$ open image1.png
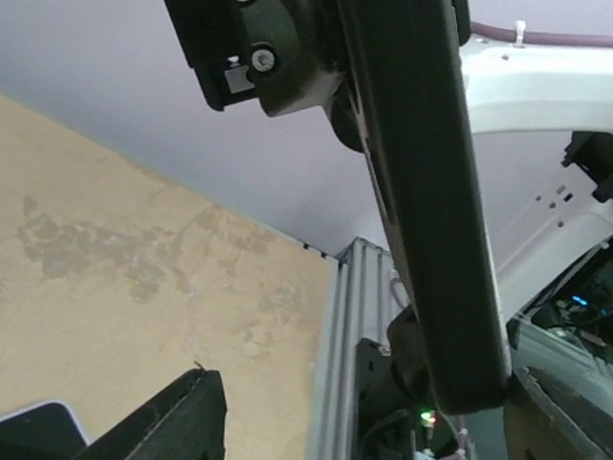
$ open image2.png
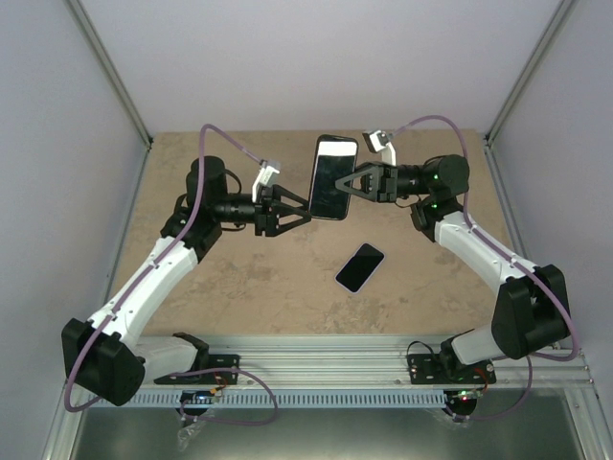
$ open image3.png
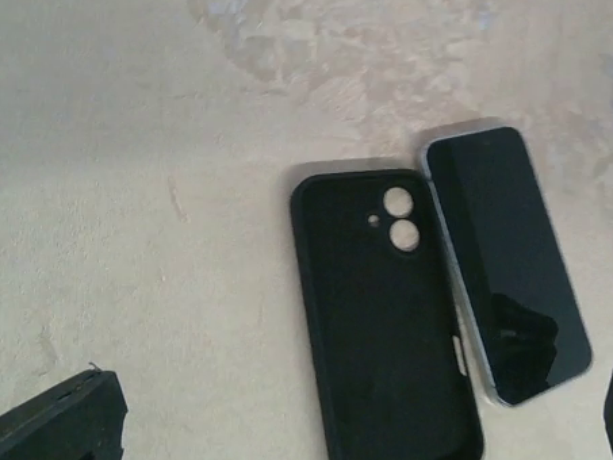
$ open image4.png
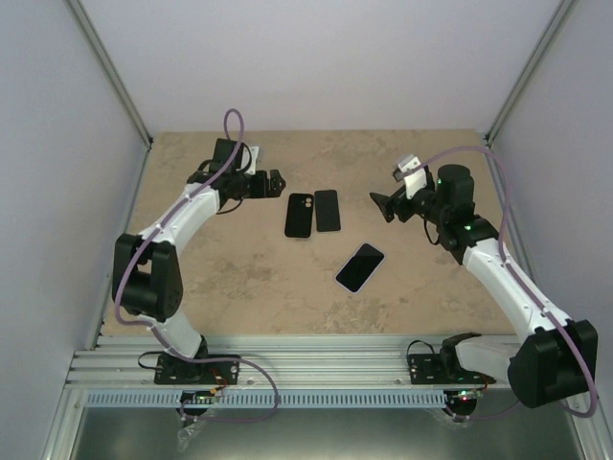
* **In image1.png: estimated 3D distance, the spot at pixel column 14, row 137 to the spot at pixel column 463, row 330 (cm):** 68.0
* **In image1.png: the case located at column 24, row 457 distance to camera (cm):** 38.6
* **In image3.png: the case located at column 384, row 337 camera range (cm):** 25.5
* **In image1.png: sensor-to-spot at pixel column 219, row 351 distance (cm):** 55.0
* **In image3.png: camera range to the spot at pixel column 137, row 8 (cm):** 25.6
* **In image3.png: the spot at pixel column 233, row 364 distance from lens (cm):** 23.7
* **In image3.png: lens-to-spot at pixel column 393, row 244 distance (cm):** 26.8
